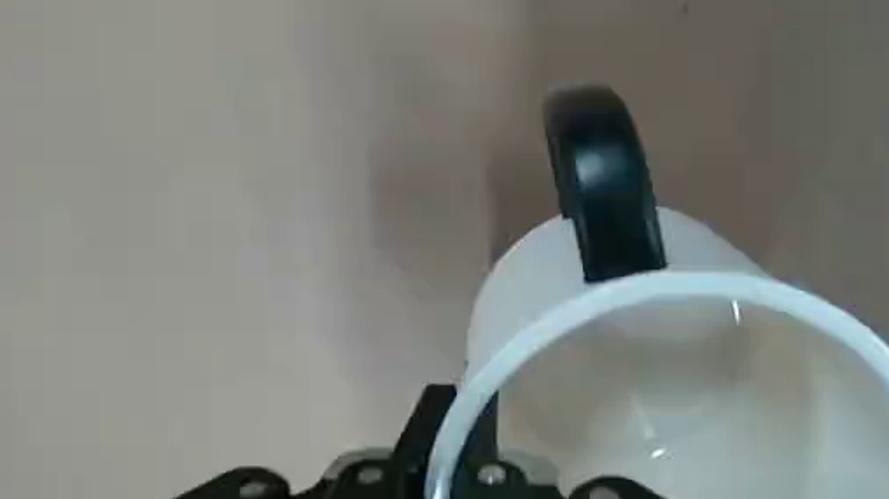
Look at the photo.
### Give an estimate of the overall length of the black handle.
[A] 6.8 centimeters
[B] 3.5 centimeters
[B]

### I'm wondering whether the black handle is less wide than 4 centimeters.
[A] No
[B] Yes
[B]

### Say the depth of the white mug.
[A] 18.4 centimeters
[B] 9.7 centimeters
[A]

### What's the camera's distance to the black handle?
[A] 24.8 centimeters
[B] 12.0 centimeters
[B]

